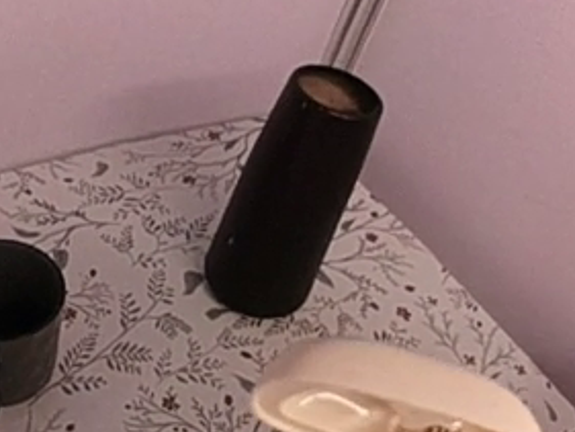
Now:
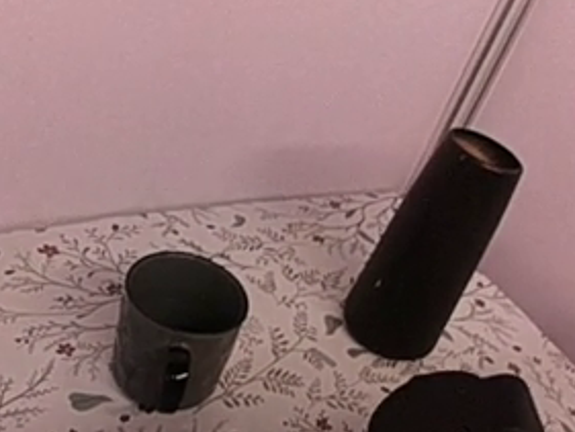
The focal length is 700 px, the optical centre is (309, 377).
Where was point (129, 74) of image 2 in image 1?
out of view
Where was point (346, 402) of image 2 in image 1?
[199, 374]
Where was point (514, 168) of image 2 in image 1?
[372, 110]
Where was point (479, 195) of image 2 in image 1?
[335, 144]
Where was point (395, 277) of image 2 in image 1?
[248, 234]
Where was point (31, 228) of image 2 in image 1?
out of view
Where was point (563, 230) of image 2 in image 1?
[467, 152]
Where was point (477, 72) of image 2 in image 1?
out of view
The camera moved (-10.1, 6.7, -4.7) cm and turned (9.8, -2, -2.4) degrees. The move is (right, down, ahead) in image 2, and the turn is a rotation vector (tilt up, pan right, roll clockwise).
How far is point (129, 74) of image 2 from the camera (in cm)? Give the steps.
In image 1: out of view, so can't triangulate
Depth by eye ≈ 55.6 cm
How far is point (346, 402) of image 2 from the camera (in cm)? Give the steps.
In image 1: (199, 374)
Lens distortion: small
Without the rotation = (199, 374) rotated by (-9.8, 2, 2.4) degrees = (220, 490)
Shift in x = 220 - 346 = -126 px
Pixels from centre = 220 - 309 = -89 px
Depth = (focal length × move right - pixels from centre × move ahead) / shift = (700 × (-10.1) - (-89) × (-4.7)) / (-126) = (-7070 - 418.3) / (-126) = -7488.3 / (-126) = 59.4 cm
